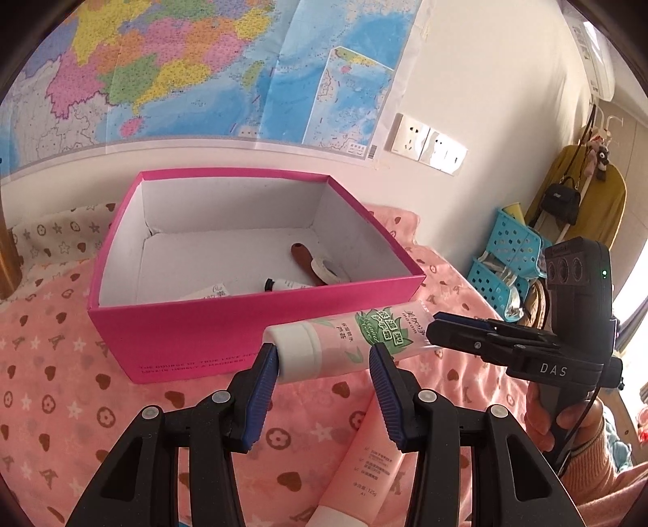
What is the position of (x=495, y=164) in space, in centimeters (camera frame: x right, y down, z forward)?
(52.8, -37.2, 57.2)

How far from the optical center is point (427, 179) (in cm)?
51.8

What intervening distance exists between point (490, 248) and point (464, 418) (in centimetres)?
94.0

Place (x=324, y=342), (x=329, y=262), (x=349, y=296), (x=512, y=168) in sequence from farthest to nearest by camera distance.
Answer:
(x=512, y=168), (x=329, y=262), (x=349, y=296), (x=324, y=342)

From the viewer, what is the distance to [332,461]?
17.6cm

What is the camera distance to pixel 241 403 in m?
0.07

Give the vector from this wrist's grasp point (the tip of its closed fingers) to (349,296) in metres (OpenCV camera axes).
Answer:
(0.020, -0.025, 0.073)

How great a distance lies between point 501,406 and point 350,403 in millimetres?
182

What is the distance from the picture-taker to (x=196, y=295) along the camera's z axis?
23.3 centimetres

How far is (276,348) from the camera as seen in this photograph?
0.12 metres

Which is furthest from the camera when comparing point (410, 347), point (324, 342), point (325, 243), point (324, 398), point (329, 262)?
point (325, 243)

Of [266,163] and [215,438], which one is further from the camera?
[266,163]

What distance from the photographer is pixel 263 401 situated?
8.7 centimetres

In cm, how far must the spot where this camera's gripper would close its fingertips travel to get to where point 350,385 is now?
13.4

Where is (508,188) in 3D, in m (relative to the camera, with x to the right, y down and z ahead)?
(0.669, -0.352, 0.680)

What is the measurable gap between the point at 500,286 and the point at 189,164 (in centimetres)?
97.0

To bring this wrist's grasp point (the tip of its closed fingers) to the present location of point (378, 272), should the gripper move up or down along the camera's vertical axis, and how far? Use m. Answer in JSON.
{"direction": "up", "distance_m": 0.051}

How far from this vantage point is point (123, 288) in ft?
0.60

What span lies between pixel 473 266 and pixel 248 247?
2.786 feet

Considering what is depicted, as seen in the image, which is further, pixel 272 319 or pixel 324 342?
pixel 272 319

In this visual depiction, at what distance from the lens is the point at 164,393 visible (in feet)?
0.57

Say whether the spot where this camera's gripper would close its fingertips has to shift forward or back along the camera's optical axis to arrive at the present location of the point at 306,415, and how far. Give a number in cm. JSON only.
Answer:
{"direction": "forward", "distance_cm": 7.5}

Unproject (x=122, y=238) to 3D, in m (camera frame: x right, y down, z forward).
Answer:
(-0.204, -0.047, 0.187)

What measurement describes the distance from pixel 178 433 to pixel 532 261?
953mm

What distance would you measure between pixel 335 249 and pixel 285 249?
0.08 meters

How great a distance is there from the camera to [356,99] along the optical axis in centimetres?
33.6
